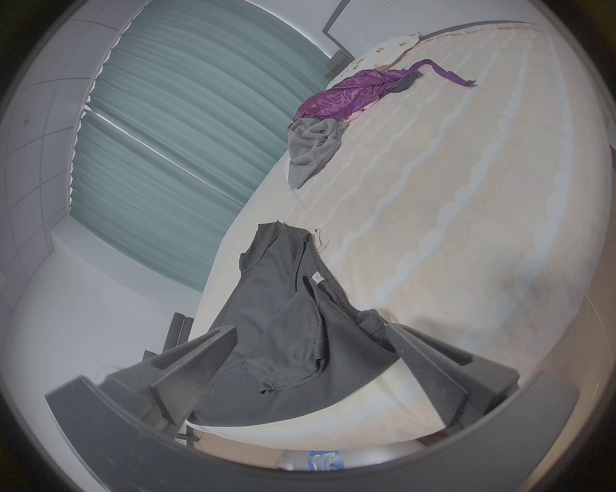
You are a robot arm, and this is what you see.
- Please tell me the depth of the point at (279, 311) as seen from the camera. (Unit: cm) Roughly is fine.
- It's roughly 23 centimeters from the lens.
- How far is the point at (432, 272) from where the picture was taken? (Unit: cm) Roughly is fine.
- Its depth is about 11 centimeters.
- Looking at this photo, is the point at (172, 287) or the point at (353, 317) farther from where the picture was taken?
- I'd go with the point at (172, 287).
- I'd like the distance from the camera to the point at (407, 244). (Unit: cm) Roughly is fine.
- Around 14 centimeters.
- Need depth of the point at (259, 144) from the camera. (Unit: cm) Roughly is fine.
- Close to 140 centimeters.
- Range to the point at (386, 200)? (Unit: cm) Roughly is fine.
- The depth is 18 centimeters.
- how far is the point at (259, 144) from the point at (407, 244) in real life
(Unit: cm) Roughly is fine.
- Around 168 centimeters, point to point.
